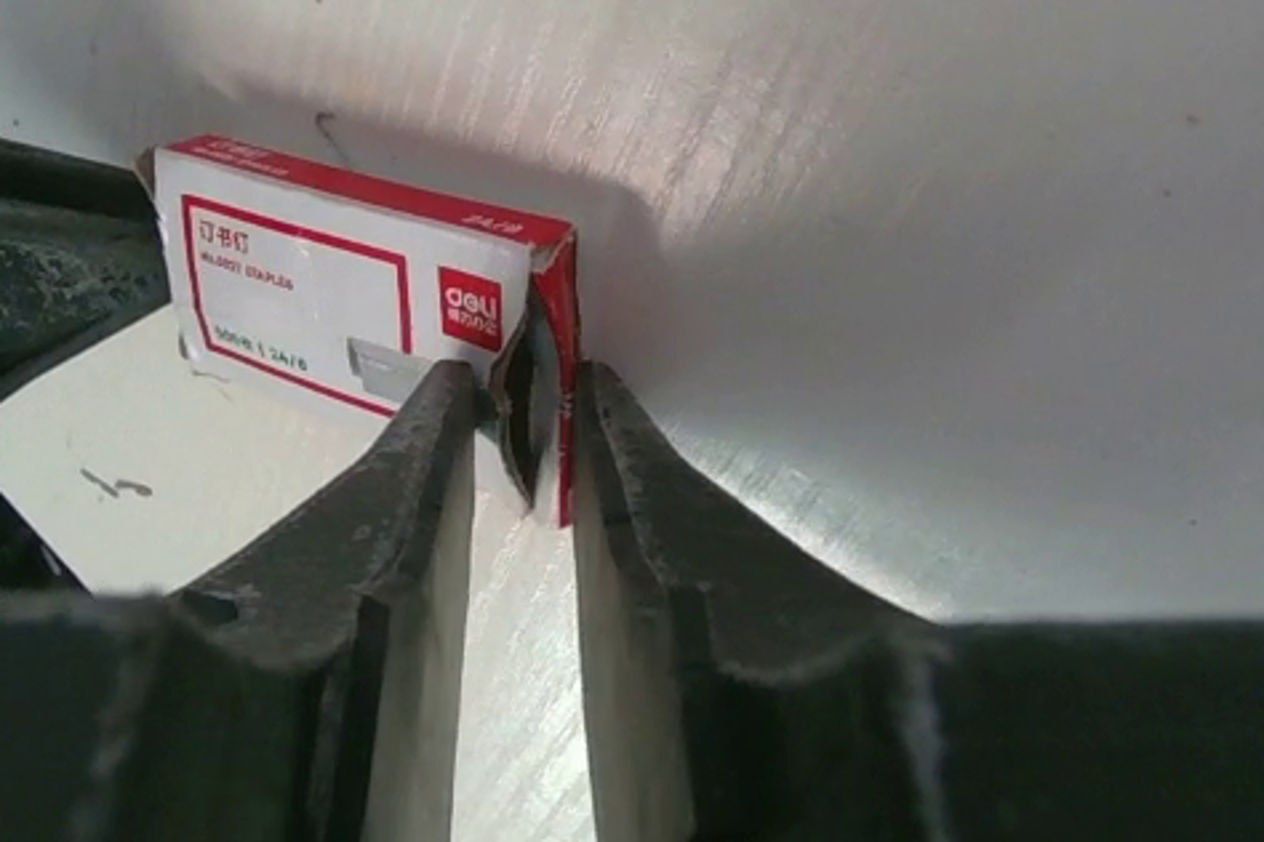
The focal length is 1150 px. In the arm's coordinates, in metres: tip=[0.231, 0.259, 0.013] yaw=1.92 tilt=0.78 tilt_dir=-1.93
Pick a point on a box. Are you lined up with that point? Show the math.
Box: pixel (356, 278)
Going straight down, the gripper lands at: (521, 382)
Offset right in the image ~ -0.024 m
Offset up in the image ~ 0.010 m
Image right, in the arm's axes = (cos(yaw), sin(yaw)) = (cos(1.92), sin(1.92)) = (-0.342, 0.940)
Image up, in the arm's axes = (-sin(yaw), cos(yaw)) = (-0.940, -0.342)
Move = offset right * image right + offset up * image up = -0.024 * (-0.342, 0.940) + 0.010 * (-0.940, -0.342) = (-0.001, -0.026) m
New position = tip + move = (0.231, 0.259) + (-0.001, -0.026) = (0.230, 0.233) m
Distance to move = sqrt((-0.001)**2 + (-0.026)**2) = 0.026 m
Lined up (within 0.02 m)? 0.026 >= 0.02, so no
